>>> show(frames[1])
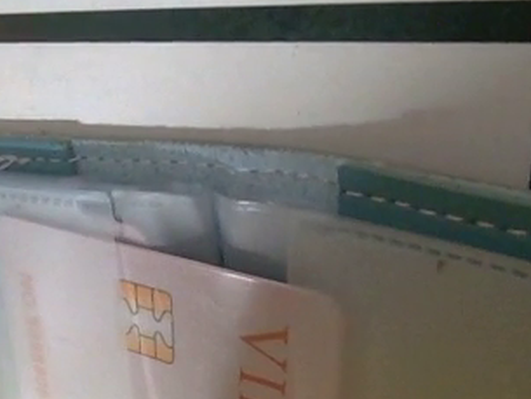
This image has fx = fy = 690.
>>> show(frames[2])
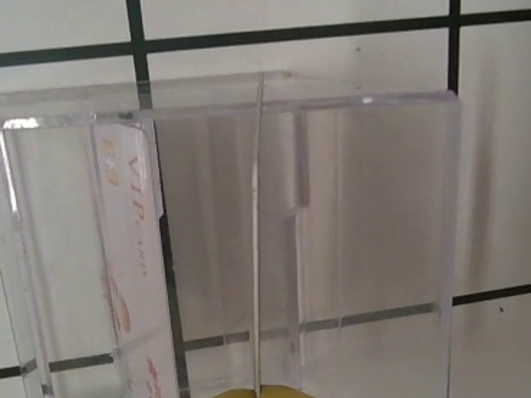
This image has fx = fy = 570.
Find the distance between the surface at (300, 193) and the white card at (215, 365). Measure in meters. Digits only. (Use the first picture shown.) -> 0.025
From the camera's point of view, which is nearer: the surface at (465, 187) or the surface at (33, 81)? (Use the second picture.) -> surface at (33, 81)
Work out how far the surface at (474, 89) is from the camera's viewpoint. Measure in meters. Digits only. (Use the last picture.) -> 0.192
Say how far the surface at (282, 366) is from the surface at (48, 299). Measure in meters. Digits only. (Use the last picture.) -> 0.084
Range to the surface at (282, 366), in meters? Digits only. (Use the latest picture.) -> 0.203
